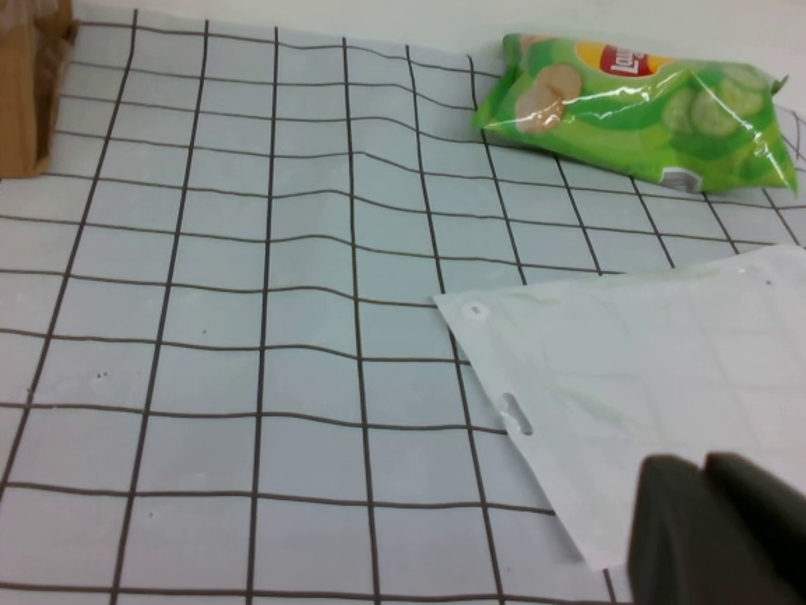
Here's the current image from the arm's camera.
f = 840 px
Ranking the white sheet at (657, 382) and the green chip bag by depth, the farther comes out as the green chip bag.
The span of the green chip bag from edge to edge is 8.6 centimeters.
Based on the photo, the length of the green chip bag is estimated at 20.9 centimeters.
